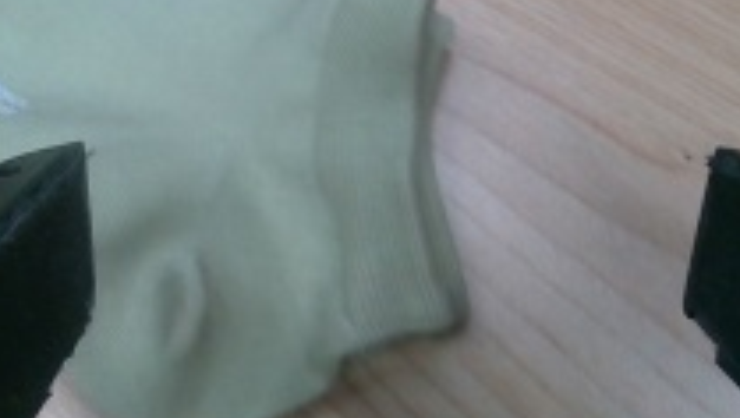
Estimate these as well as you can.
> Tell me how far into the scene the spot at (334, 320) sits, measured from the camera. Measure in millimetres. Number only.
139
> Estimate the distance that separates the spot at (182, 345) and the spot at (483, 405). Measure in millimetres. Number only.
53
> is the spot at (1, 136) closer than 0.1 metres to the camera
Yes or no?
No
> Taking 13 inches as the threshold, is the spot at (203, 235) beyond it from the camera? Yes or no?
No
